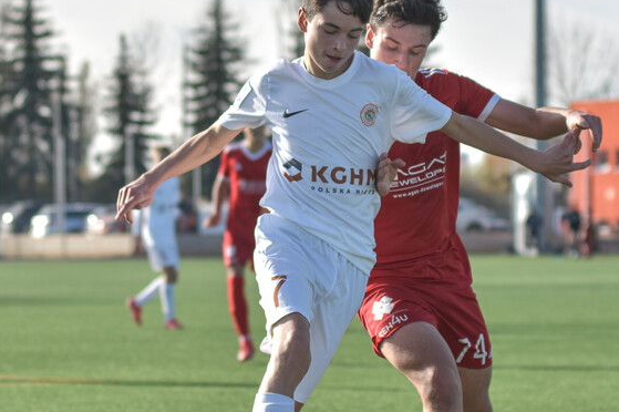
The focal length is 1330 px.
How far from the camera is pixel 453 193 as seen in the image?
536 cm

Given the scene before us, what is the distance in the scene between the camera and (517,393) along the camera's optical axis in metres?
9.79

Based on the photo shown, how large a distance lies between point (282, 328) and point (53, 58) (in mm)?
70371

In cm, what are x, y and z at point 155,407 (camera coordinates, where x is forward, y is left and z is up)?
(909, 105, -137)

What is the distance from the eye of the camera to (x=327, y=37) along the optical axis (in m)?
4.63

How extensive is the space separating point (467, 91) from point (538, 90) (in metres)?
32.1

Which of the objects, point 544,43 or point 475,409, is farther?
point 544,43

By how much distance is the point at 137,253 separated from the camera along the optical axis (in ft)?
156

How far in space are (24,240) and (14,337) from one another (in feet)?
109

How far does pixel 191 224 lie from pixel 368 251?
4966 cm

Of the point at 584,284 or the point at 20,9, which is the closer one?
the point at 584,284

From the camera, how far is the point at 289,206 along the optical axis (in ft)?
15.6

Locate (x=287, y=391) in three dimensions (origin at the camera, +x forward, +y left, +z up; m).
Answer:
(4.50, 0.08, -0.63)

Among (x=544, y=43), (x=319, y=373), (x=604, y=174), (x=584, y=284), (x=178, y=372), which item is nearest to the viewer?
(x=319, y=373)

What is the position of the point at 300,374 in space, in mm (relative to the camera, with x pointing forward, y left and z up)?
(4556, 31, -578)

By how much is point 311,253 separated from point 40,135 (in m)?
69.7

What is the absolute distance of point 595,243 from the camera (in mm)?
44745

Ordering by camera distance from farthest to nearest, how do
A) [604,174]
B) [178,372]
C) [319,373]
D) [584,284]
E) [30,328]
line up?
[604,174]
[584,284]
[30,328]
[178,372]
[319,373]

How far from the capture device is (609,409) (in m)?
8.92

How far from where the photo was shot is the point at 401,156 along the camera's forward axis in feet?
17.0

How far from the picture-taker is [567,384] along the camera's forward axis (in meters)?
10.3

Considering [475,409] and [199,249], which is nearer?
[475,409]

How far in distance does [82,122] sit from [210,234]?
30.8 m
